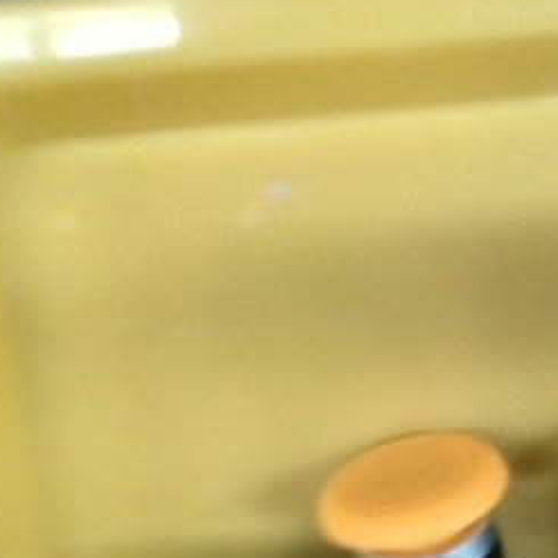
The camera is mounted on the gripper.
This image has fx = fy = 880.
the yellow-orange cap at (419, 493), width
[1] 2.0 centimeters [2] 3.8 centimeters [3] 1.0 centimeters
Answer:
2
So how far away from us is the yellow-orange cap at (419, 493) in this picture?
[1] 18.0 centimeters [2] 11.9 centimeters [3] 7.9 centimeters
Answer:
1
